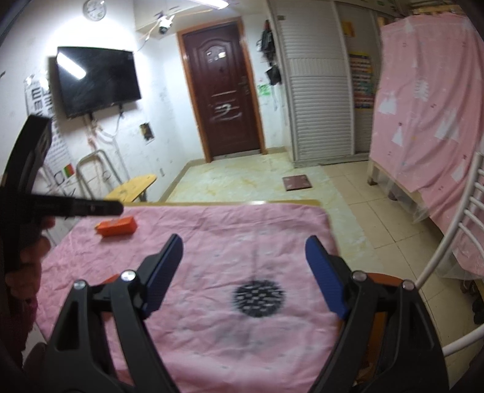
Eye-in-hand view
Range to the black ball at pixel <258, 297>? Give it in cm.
The black ball at pixel <258, 297> appears at a camera distance of 17.6cm.
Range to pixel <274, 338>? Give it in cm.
Pixel <274, 338> appears at a camera distance of 13.4cm.
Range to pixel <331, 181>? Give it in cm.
Pixel <331, 181> appears at a camera distance of 172.9cm.
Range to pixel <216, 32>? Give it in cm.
Pixel <216, 32> appears at a camera distance of 183.1cm.
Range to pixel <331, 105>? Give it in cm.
Pixel <331, 105> appears at a camera distance of 171.0cm.
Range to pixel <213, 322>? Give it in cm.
Pixel <213, 322> appears at a camera distance of 15.6cm.
